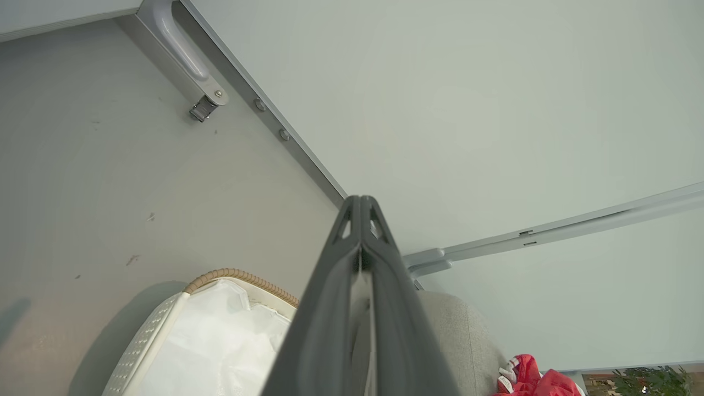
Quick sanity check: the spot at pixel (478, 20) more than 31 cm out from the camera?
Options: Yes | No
Yes
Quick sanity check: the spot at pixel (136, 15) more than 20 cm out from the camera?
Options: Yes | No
Yes
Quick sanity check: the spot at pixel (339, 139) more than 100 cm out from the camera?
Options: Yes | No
No
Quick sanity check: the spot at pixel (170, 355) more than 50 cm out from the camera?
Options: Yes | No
No
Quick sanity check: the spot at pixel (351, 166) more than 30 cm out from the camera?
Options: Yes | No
Yes
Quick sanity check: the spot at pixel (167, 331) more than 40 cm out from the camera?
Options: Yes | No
No
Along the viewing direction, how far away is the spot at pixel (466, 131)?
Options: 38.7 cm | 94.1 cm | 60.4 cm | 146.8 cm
60.4 cm
